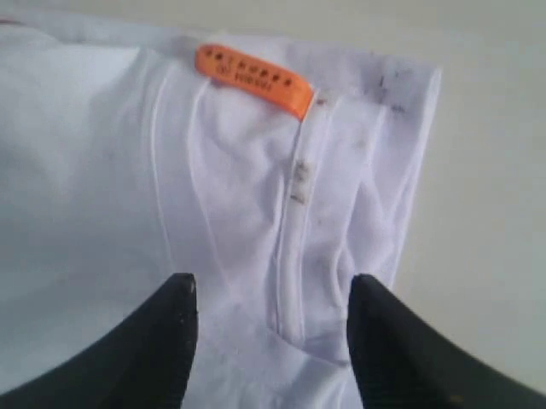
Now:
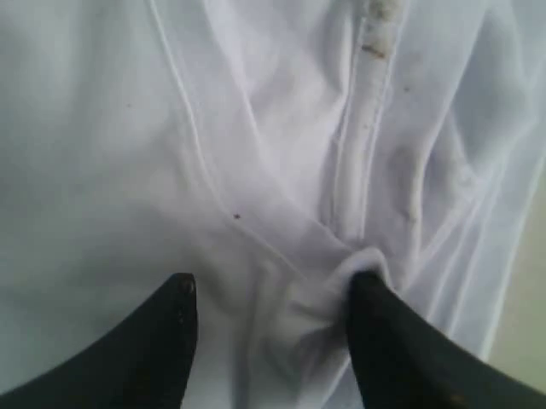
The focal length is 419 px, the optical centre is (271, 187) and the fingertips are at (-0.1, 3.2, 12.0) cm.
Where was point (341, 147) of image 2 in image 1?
[279, 263]
